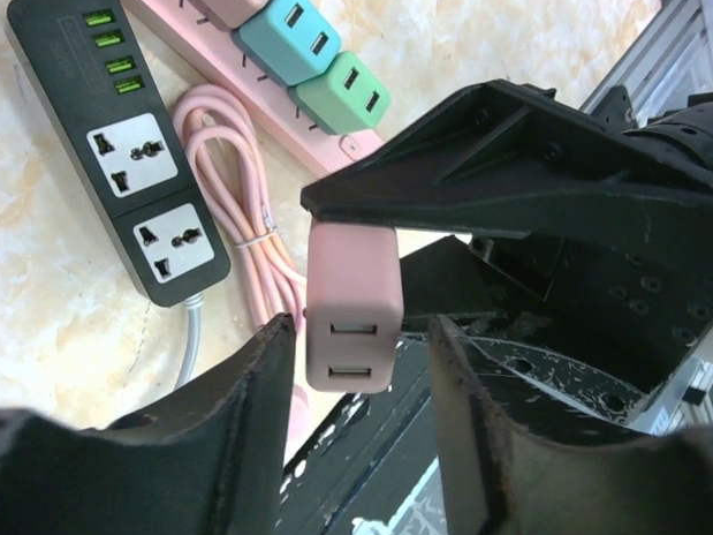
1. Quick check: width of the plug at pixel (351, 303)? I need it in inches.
~1.0 in.
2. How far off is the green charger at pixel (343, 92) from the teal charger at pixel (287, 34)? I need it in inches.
~1.6 in.
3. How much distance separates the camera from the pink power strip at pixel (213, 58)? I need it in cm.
~26.7 cm.
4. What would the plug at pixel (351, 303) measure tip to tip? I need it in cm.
~4.9 cm.
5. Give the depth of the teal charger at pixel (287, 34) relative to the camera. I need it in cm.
~24.1 cm.
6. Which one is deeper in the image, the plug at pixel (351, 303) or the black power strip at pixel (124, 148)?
The black power strip.
